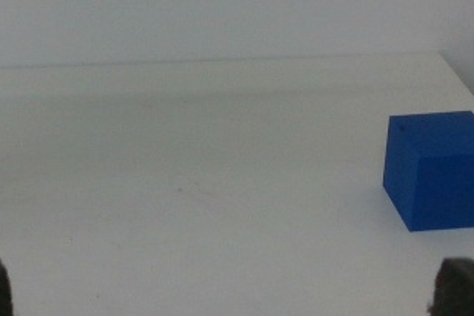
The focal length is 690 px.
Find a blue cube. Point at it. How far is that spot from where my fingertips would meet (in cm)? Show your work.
Where the fingertips would meet: pixel (219, 308), depth ≈ 11.9 cm
Blue cube: pixel (443, 170), depth ≈ 37.9 cm
Ahead = object depth - fingertip depth = 37.9 - 11.9 = 26.0 cm
Right of the fingertips ≈ 13.8 cm
Down from the fingertips ≈ -0.5 cm
Straight-line distance = sqrt(ahead^2 + right^2 + down^2) = sqrt(26.0^2 + 13.8^2 + (-0.5)^2) = 29.4 cm
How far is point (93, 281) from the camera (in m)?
0.375
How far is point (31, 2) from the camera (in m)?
0.635
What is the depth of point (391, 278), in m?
0.366
